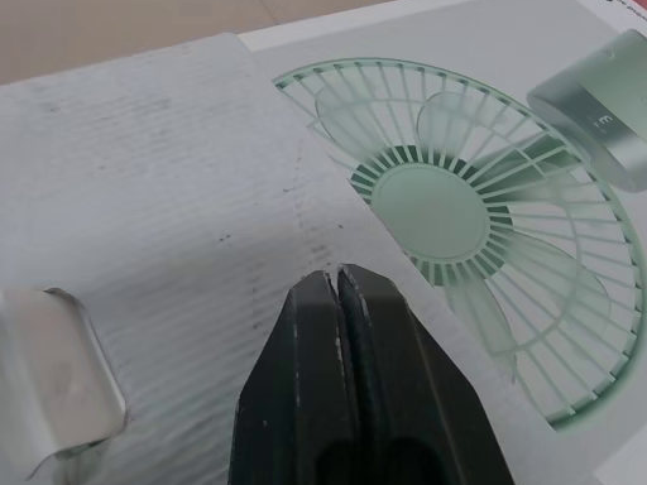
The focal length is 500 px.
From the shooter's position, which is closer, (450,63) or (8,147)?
(8,147)

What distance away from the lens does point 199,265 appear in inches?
4.00

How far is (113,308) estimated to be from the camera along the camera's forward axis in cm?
9.2

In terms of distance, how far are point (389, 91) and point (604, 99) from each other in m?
0.074

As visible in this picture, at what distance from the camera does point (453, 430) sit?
6.1 cm

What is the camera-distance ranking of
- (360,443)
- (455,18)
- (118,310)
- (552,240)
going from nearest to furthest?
1. (360,443)
2. (118,310)
3. (552,240)
4. (455,18)

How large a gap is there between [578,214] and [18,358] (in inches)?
5.08

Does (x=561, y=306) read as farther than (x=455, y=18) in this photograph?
No

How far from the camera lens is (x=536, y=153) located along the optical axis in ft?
0.457

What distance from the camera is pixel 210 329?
9.5cm

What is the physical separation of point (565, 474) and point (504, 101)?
0.103m

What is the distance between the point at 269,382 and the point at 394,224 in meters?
0.059

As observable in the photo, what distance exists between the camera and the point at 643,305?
11.7cm

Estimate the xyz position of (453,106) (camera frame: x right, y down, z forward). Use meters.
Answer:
(0.037, -0.039, 0.143)

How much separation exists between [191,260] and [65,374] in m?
0.033

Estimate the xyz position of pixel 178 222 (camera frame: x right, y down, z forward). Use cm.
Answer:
(-3.1, -0.4, 10.5)

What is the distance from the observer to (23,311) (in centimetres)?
8.3

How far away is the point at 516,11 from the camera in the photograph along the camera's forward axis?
0.599 feet

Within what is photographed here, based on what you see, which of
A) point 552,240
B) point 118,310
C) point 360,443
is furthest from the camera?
point 552,240

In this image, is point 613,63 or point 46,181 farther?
point 613,63

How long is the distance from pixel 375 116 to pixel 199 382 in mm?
84

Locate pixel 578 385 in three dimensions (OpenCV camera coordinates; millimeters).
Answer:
(52, 29, 102)

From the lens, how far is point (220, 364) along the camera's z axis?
0.092 metres
